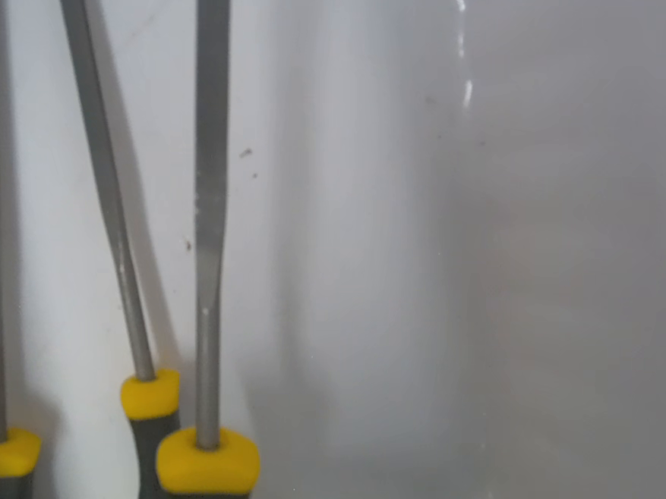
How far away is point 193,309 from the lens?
0.359 feet

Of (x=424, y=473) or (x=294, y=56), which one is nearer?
(x=294, y=56)

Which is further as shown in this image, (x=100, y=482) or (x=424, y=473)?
(x=424, y=473)

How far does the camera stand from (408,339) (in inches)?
5.05

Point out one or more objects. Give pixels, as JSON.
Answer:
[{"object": "file", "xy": [213, 79]}, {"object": "storage box", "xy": [595, 158]}]

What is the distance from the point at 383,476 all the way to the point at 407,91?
8.5cm

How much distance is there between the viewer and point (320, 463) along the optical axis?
0.126 m

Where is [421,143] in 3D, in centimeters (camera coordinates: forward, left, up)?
(12.2, -1.8, 2.2)

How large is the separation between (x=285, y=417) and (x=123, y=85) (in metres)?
0.078

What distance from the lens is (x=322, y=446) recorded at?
0.411ft

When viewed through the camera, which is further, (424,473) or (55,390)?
(424,473)

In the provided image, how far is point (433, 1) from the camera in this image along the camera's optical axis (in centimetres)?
11.8

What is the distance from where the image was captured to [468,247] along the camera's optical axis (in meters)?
0.129

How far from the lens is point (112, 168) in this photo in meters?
0.097

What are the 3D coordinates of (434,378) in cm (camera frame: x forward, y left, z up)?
(13.2, -2.2, -2.9)

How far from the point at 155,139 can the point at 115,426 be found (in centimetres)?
6.0

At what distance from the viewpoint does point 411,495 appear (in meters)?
0.135

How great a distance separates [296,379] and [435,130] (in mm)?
61
